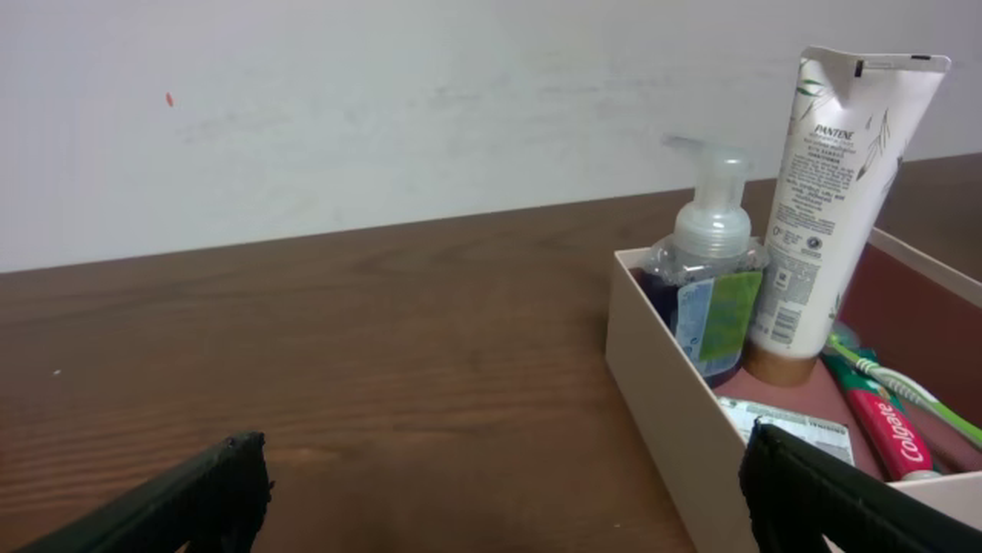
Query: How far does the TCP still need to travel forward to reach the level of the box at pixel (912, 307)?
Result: About 8.2 inches
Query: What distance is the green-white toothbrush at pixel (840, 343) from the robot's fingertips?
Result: About 13.9 inches
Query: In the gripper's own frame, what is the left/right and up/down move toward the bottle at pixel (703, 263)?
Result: 4.8 inches to the right; 1.9 inches down
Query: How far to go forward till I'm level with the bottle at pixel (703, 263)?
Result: About 7.6 inches
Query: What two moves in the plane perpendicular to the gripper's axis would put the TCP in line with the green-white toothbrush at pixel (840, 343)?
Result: 9.6 inches to the right; 4.8 inches down
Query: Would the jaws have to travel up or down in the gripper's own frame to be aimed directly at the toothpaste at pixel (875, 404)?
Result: Down
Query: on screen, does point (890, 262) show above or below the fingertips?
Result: Above
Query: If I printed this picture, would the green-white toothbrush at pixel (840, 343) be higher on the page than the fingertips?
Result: Yes
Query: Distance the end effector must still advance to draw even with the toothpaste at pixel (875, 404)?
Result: About 6.6 inches
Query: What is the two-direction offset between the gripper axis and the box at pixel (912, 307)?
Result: 10.7 inches to the right; 3.4 inches down
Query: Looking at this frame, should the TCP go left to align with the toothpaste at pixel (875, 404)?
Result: No
